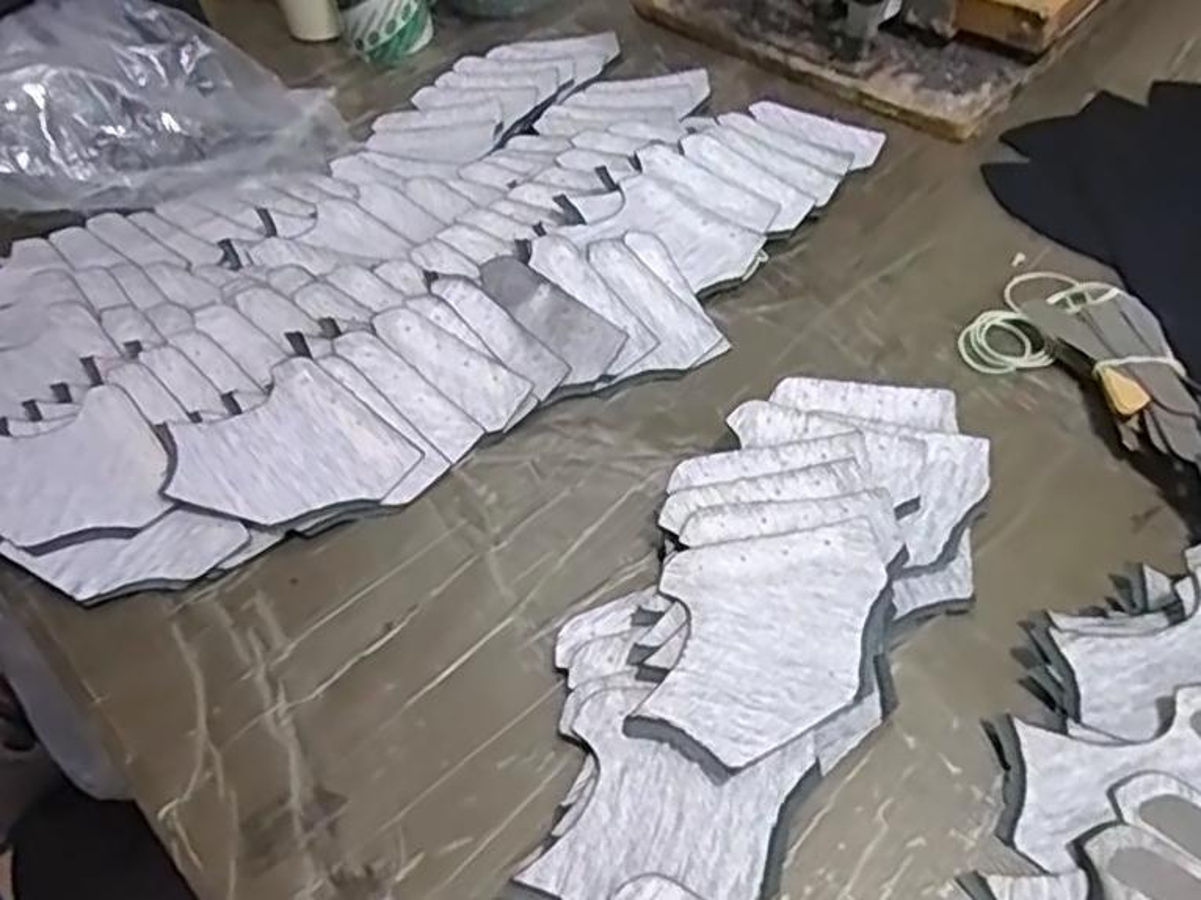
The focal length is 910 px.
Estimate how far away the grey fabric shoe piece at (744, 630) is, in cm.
41.5
